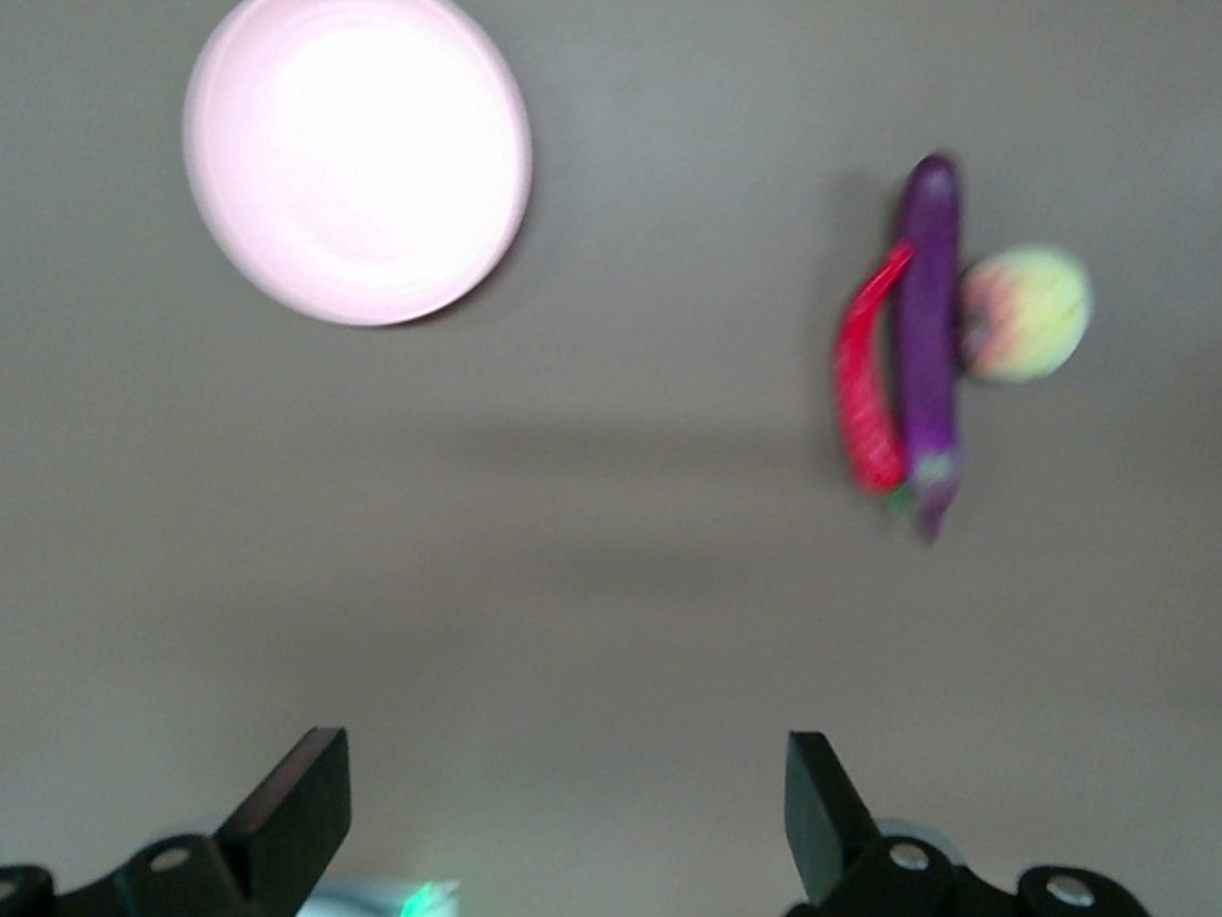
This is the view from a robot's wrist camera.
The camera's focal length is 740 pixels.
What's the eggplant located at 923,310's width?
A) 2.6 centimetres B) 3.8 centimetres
B
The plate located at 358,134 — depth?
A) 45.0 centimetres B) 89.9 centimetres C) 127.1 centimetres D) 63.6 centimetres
A
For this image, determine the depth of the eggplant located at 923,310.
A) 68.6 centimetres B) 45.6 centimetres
B
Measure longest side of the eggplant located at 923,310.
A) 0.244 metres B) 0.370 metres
A
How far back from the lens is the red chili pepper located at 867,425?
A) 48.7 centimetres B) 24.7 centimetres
A
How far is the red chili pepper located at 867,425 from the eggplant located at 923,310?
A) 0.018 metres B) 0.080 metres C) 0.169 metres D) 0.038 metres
B
